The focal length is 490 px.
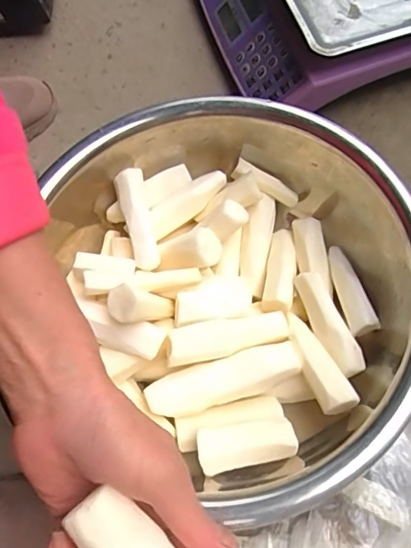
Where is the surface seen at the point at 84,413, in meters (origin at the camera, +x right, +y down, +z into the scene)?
(-0.058, 0.066, 0.252)

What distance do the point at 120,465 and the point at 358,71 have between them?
1.416 ft

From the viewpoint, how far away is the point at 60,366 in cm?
26.1

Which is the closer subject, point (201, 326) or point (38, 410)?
point (38, 410)

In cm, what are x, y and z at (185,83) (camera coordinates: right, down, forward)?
(-2.3, -23.0, 57.5)

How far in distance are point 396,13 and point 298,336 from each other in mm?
345

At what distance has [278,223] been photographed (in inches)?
20.39

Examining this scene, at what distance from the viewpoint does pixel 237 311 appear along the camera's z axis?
17.28 inches

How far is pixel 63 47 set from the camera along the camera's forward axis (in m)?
0.61

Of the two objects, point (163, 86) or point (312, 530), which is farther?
point (163, 86)

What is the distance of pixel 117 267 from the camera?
446 millimetres

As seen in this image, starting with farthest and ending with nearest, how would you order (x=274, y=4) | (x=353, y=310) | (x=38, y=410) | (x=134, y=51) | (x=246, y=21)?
(x=134, y=51), (x=246, y=21), (x=274, y=4), (x=353, y=310), (x=38, y=410)

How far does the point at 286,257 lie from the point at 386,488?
0.685 feet

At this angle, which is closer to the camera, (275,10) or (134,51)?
(275,10)

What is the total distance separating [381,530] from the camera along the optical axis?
0.37m

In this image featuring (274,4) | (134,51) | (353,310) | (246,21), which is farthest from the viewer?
(134,51)

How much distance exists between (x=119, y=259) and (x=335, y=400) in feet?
0.72

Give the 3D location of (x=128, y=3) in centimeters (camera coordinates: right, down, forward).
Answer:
(-10.1, -35.4, 62.0)

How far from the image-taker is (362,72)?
49.0 cm

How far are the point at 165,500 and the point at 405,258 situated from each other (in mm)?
264

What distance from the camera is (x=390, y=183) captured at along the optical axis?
0.40 meters

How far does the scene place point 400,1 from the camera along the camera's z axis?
18.87 inches

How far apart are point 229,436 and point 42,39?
0.52 metres
